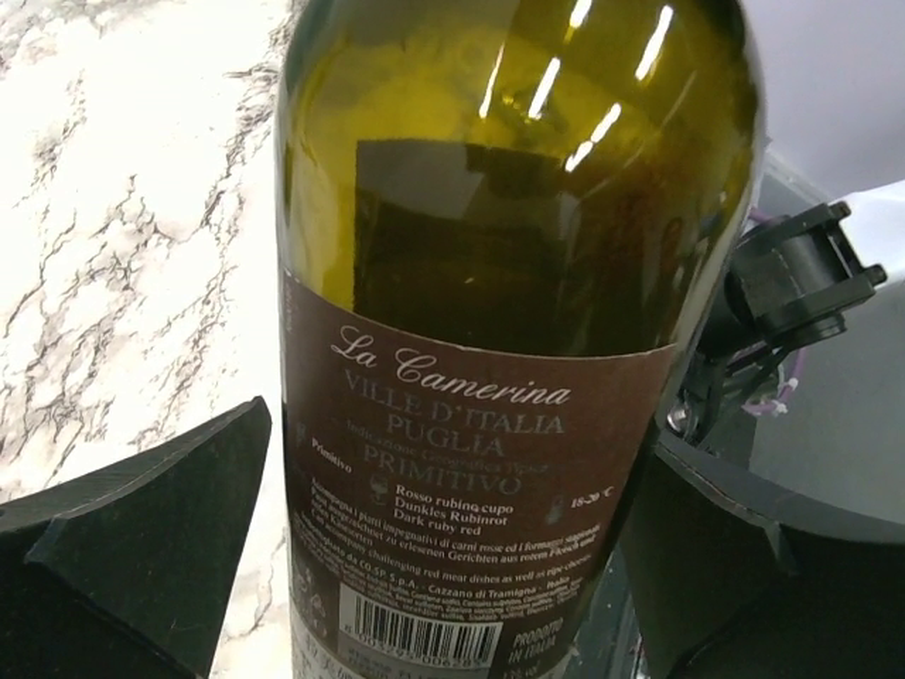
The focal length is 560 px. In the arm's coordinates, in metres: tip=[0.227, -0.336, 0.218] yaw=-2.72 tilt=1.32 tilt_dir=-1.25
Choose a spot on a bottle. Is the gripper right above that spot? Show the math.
Bottle: pixel (516, 183)
Going straight down, the gripper lands at: (432, 416)
Error right in the image ≈ -0.022 m (measured in the arm's xy plane; from this camera angle, the point appears right of the landing spot)
Error up in the image ≈ -0.003 m
Image right, in the arm's axes = (cos(yaw), sin(yaw)) = (cos(-2.72), sin(-2.72)) = (-0.912, -0.409)
Image up, in the arm's axes = (-sin(yaw), cos(yaw)) = (0.409, -0.912)
Move = error right × image right + error up × image up = -0.022 × (-0.912, -0.409) + (-0.003) × (0.409, -0.912) = (0.019, 0.012) m
Goal = tip + move = (0.227, -0.336) + (0.019, 0.012) = (0.246, -0.324) m
Length of the move = √(0.019² + 0.012²) = 0.022 m
Lined up (within 0.02 m)? 0.022 ≥ 0.02, so no
